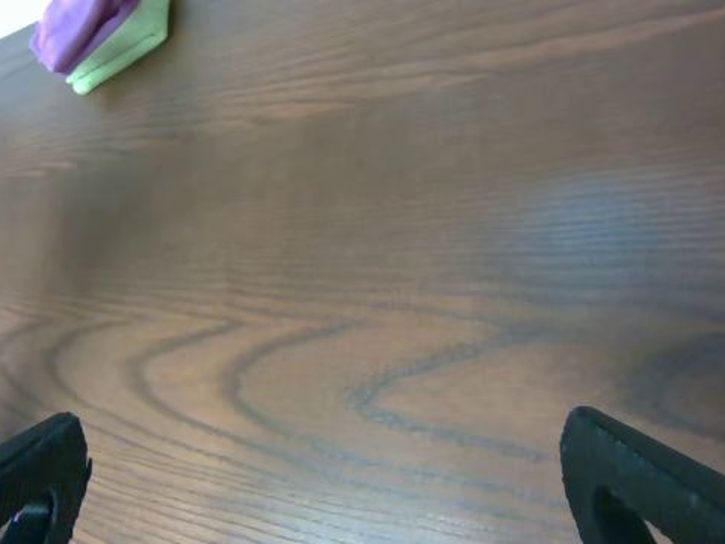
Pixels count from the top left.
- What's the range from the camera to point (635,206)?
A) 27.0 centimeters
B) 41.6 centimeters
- A)
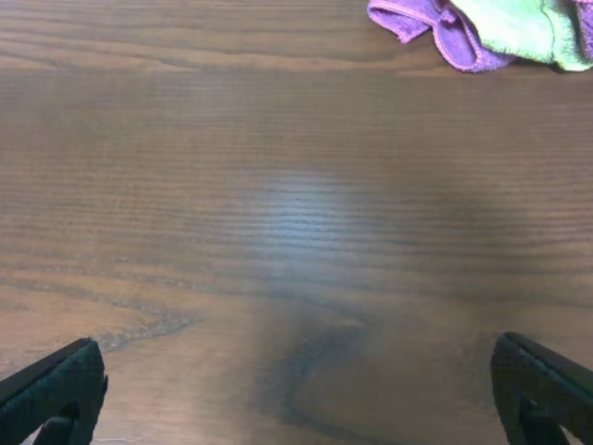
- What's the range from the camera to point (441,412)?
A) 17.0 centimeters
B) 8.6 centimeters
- A)
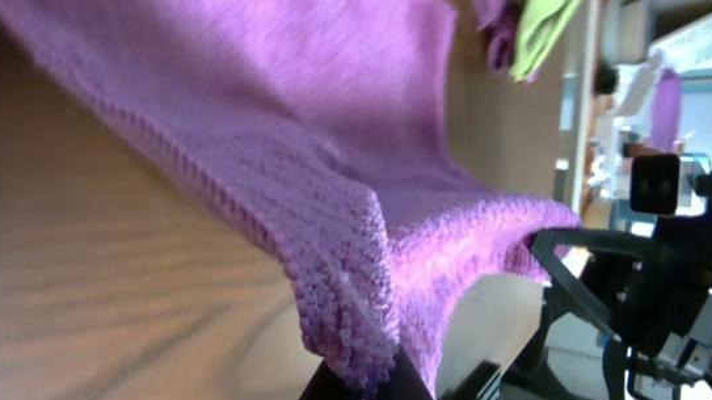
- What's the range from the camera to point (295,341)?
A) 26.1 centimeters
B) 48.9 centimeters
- A)
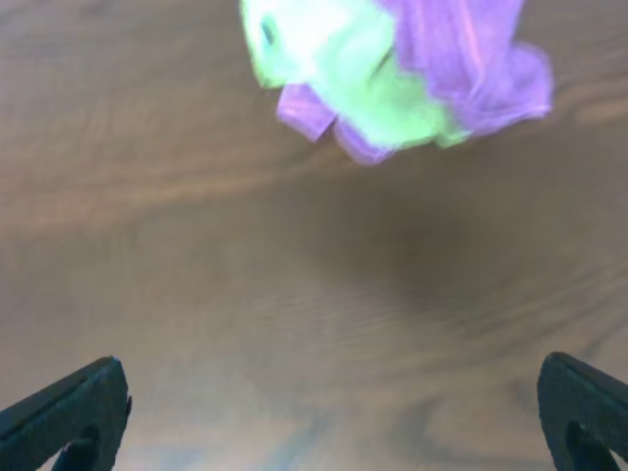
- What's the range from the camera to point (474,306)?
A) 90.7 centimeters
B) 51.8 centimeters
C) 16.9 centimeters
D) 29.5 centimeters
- D)
